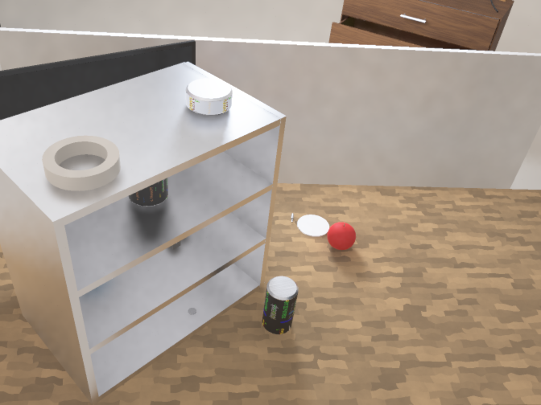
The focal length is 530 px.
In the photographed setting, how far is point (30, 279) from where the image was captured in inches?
36.21

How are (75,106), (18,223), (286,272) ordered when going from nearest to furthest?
(18,223) < (75,106) < (286,272)

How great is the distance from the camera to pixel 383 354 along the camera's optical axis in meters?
1.138

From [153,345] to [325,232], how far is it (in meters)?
0.560

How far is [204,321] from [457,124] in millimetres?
1202

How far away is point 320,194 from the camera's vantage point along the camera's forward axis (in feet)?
5.093

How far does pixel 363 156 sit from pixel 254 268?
0.850 metres

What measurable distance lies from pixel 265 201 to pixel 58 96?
1.593 feet

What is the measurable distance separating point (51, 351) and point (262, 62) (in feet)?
3.426

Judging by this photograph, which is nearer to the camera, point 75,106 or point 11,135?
point 11,135

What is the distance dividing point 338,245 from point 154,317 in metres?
0.494

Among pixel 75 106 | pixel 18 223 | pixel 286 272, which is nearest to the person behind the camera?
pixel 18 223

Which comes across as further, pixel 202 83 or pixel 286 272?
pixel 286 272

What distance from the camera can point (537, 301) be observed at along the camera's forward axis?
1306mm

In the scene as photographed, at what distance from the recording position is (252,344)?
1123 mm

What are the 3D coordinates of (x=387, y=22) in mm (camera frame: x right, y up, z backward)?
(569, 875, -2592)

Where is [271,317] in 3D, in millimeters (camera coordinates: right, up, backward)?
(2, -242, -1115)

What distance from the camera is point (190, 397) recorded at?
1.014m

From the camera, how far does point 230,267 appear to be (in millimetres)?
1272

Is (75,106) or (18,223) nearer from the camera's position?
(18,223)

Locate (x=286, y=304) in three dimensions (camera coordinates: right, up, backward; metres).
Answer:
(0.032, -0.211, -1.084)

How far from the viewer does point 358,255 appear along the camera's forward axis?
4.487ft

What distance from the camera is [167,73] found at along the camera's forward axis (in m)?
1.055
